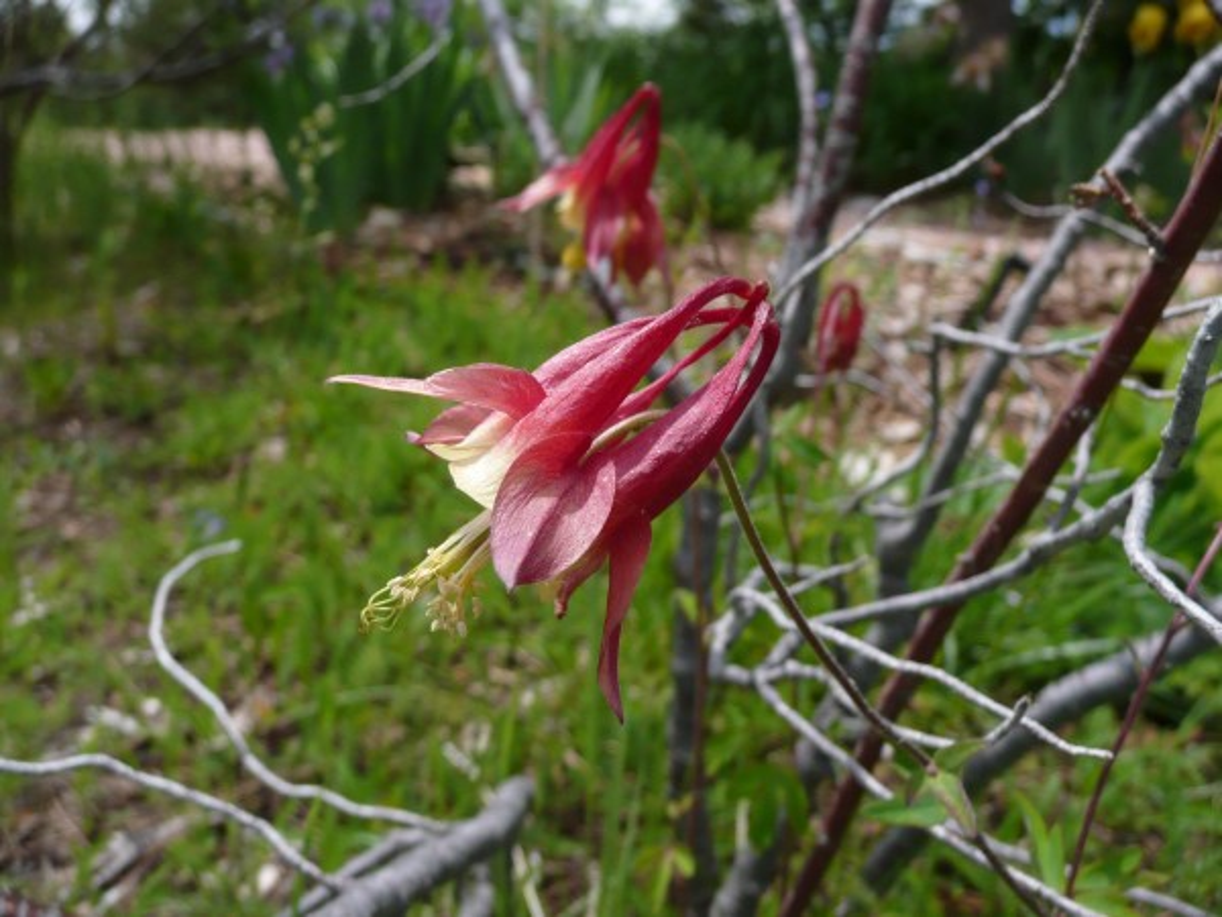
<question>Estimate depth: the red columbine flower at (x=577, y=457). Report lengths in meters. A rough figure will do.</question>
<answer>0.13 m</answer>
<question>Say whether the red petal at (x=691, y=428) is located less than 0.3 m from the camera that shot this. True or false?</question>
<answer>True</answer>
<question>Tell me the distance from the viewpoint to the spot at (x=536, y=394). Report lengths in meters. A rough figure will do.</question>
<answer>0.13 m</answer>
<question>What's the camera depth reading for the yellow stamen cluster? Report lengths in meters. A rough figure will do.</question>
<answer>0.14 m</answer>
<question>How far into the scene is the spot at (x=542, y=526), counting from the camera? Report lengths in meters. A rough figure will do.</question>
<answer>0.13 m</answer>
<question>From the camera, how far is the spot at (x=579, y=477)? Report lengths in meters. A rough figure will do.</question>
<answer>0.13 m</answer>
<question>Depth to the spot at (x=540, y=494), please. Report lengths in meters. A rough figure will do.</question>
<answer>0.13 m</answer>
